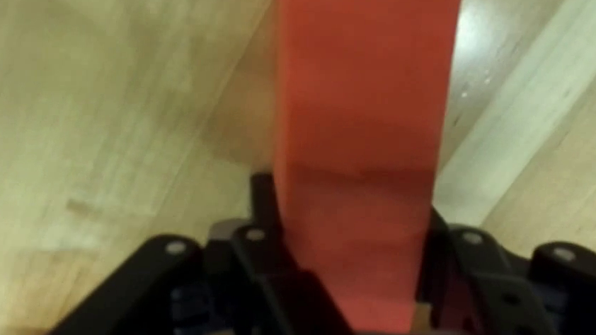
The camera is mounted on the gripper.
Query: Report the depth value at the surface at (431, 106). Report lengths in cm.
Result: It's roughly 12.3 centimeters from the lens.
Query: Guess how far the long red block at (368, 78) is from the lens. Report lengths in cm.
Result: The depth is 11.9 centimeters.
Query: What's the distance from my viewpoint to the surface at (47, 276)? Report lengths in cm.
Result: The depth is 16.2 centimeters.
